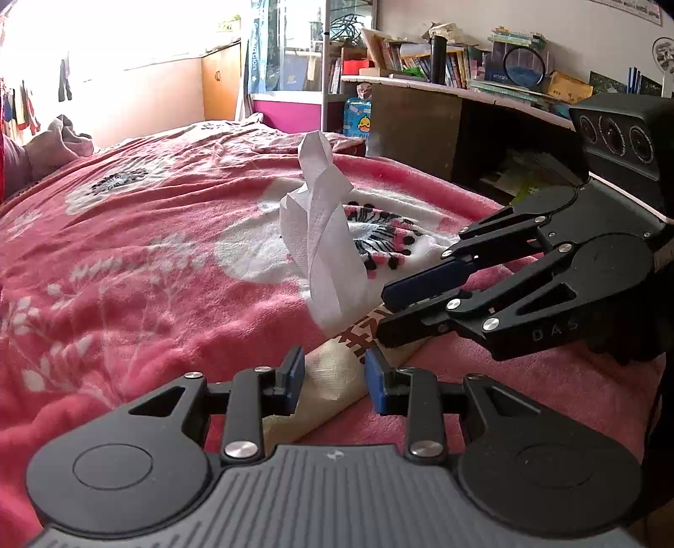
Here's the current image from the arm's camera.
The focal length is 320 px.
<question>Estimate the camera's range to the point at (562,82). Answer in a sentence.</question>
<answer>The depth is 765mm.</answer>
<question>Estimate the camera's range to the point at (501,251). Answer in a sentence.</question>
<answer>The depth is 172mm.</answer>
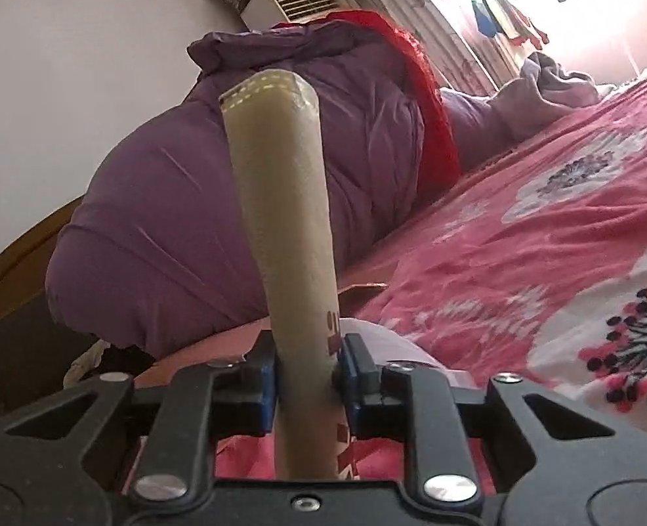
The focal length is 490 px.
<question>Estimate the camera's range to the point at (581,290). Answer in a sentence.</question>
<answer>The depth is 322mm.</answer>
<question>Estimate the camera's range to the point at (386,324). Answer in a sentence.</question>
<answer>The depth is 484mm.</answer>
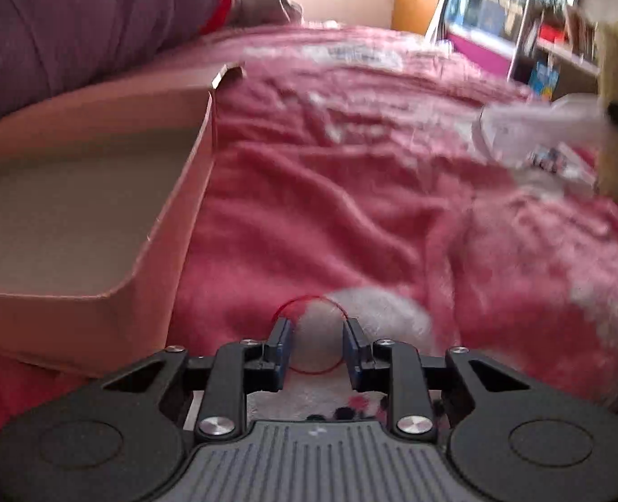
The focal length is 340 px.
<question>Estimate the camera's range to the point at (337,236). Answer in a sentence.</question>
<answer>The depth is 230mm.</answer>
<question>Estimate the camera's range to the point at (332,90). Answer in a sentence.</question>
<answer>The depth is 422mm.</answer>
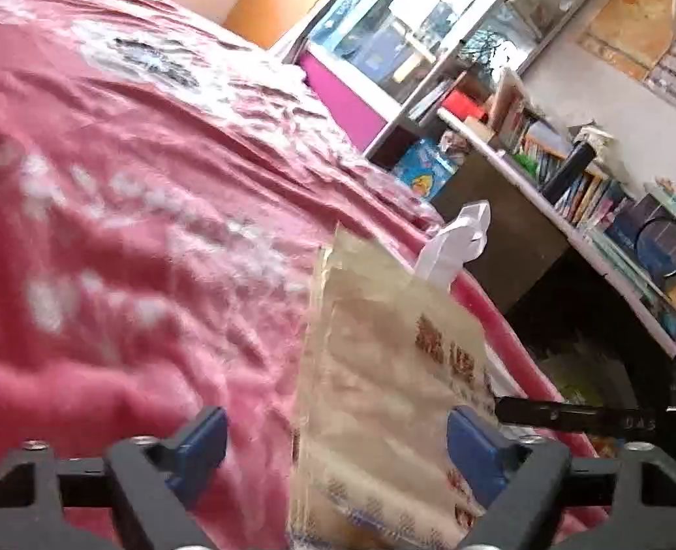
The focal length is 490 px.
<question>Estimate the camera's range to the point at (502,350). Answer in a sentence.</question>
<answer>The depth is 446mm.</answer>
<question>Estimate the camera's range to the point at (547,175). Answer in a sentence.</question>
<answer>The depth is 1438mm.</answer>
